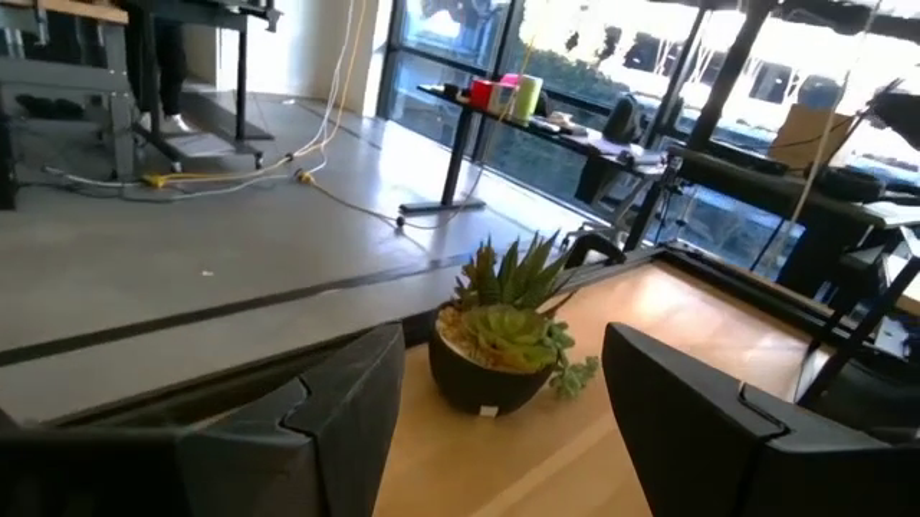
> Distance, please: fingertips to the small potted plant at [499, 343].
210 mm
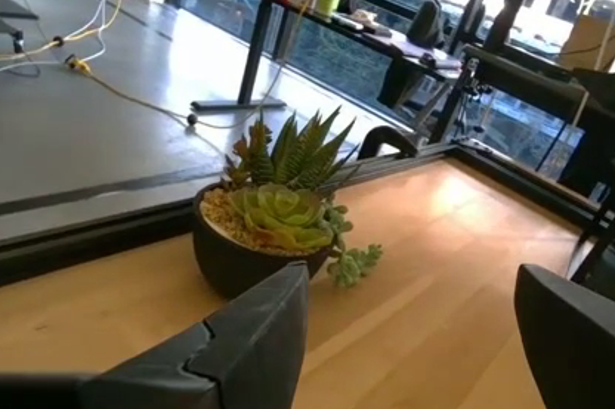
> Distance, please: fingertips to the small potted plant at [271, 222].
203 mm
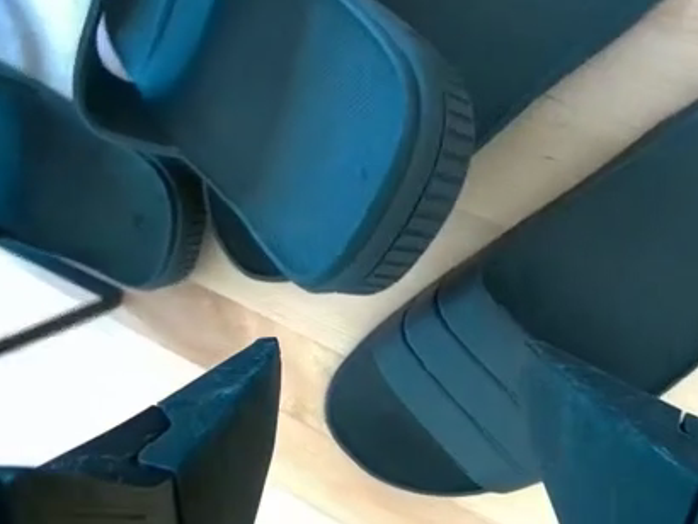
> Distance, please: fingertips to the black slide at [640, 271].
159 mm
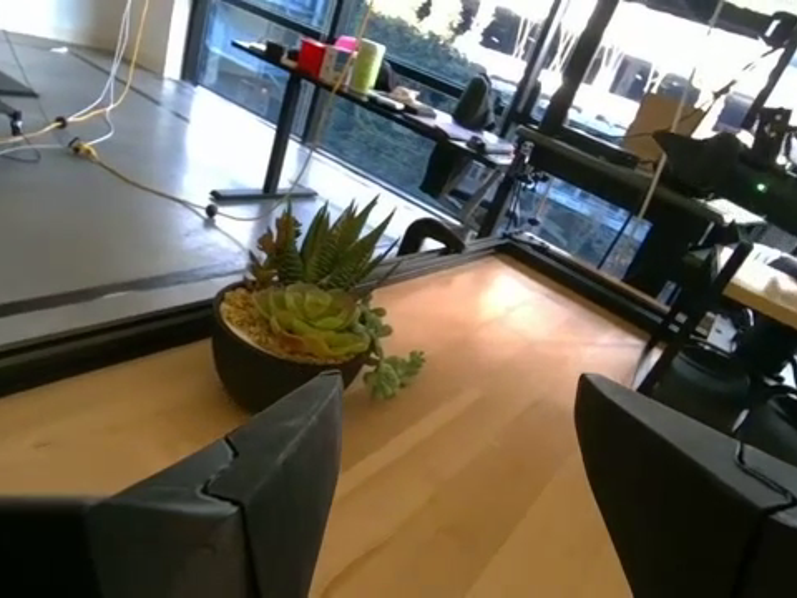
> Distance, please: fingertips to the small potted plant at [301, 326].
201 mm
